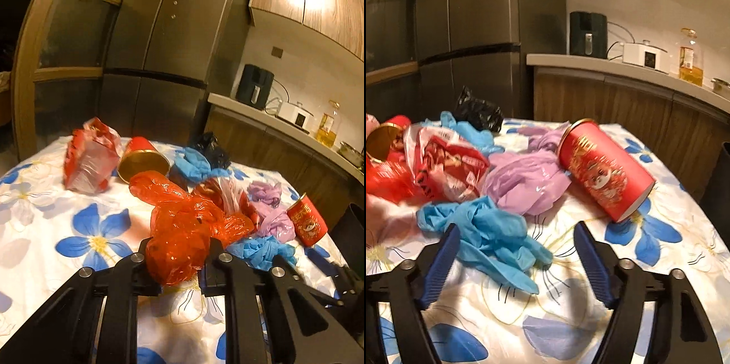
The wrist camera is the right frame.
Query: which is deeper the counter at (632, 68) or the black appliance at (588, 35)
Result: I'd go with the black appliance.
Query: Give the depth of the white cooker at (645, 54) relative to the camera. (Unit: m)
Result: 0.711 m or so.
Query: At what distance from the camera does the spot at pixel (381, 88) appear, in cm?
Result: About 72.4 cm from the camera.
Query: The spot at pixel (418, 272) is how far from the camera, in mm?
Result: Roughly 62 mm from the viewpoint.
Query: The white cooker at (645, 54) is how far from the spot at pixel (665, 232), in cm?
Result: Somewhere around 92.5 cm.
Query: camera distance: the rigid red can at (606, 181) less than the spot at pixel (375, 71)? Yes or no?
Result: Yes.
